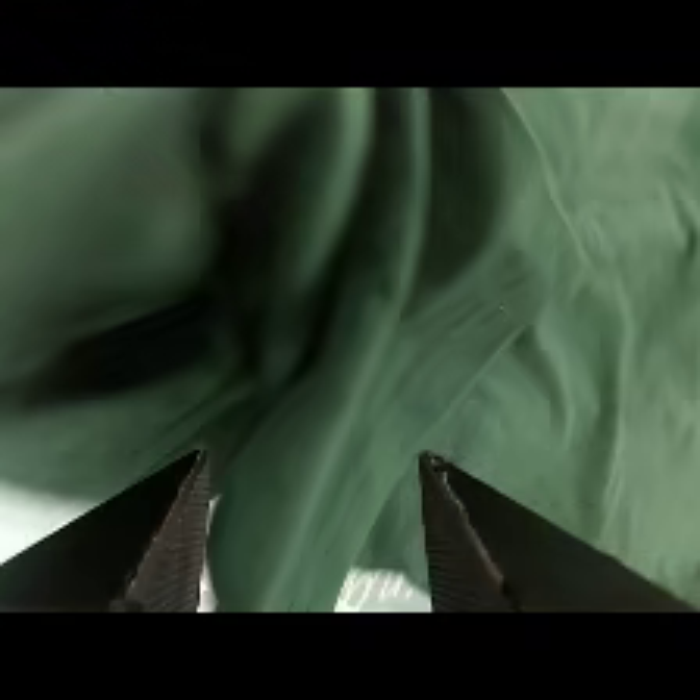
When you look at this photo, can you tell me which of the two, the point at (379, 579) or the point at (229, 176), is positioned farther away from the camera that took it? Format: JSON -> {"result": "point at (379, 579)"}
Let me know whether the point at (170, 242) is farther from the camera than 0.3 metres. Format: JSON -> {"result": false}
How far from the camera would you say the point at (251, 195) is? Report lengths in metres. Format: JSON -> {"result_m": 0.218}
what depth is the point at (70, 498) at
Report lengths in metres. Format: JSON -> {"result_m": 0.203}
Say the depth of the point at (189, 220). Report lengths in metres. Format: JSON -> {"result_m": 0.208}
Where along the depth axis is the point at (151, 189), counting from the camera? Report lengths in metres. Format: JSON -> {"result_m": 0.199}
